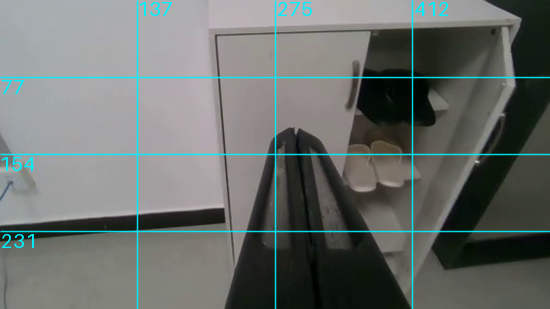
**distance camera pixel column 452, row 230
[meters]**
Approximately 0.971 meters.

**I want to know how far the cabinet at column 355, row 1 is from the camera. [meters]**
The camera is 0.593 meters from the cabinet at column 355, row 1.

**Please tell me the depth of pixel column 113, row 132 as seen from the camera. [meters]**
Estimated at 0.878 meters.

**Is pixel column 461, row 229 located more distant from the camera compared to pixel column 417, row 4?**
yes

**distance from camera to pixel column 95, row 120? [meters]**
It's 0.847 meters away.

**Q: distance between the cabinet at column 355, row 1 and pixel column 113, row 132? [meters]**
approx 0.641 meters

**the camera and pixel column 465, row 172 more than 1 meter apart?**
no

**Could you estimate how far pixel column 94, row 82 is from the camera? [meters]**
It's about 0.787 meters away.

